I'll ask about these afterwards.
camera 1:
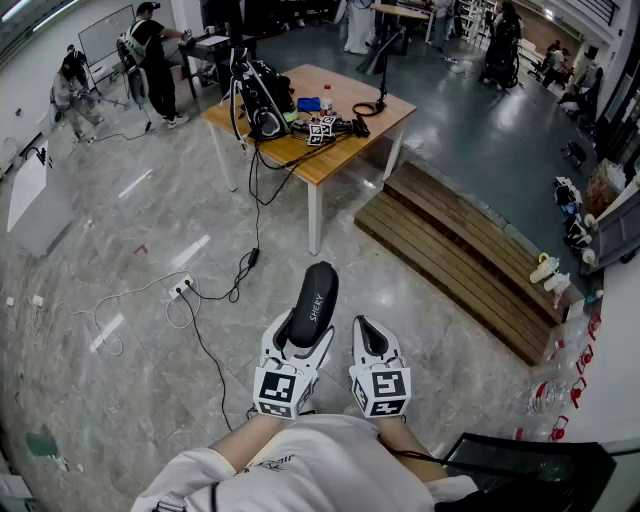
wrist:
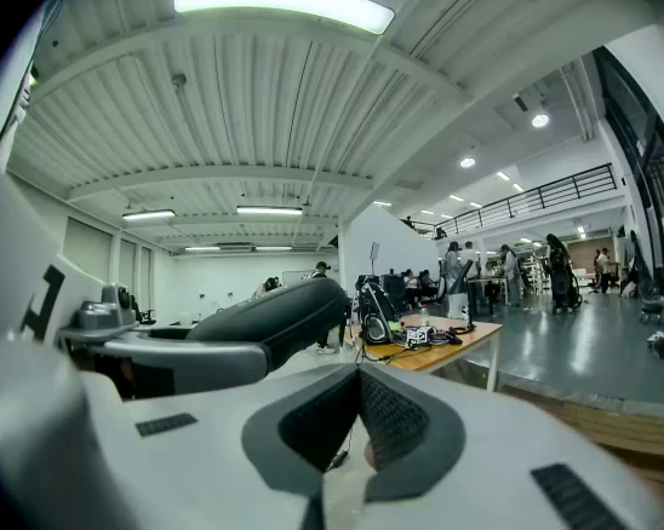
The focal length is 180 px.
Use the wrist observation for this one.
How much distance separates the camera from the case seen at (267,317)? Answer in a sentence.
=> The camera is 0.15 m from the case seen at (267,317).
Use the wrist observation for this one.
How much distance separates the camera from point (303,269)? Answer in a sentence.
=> That's 5.54 m.
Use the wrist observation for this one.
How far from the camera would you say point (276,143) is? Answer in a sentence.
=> The camera is 2.04 m from point (276,143).
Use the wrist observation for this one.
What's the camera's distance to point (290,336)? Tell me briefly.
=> Close to 0.15 m.
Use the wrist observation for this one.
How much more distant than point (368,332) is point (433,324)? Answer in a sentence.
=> I'd say 0.30 m.
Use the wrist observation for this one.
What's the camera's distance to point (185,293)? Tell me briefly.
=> About 4.69 m.
